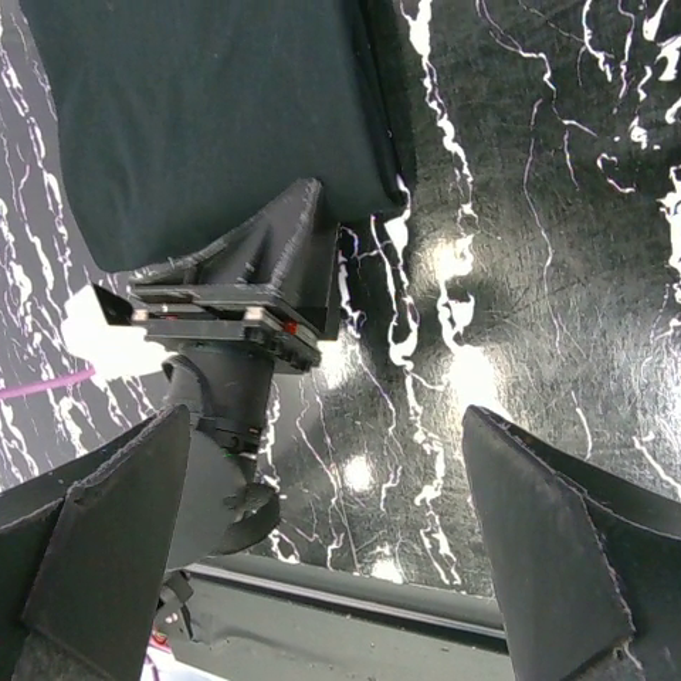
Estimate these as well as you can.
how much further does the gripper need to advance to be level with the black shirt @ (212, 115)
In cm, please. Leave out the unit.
25.5
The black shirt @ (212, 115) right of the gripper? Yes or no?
No.
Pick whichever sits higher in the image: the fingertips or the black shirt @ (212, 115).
The black shirt @ (212, 115).
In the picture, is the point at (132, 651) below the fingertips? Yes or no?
Yes.
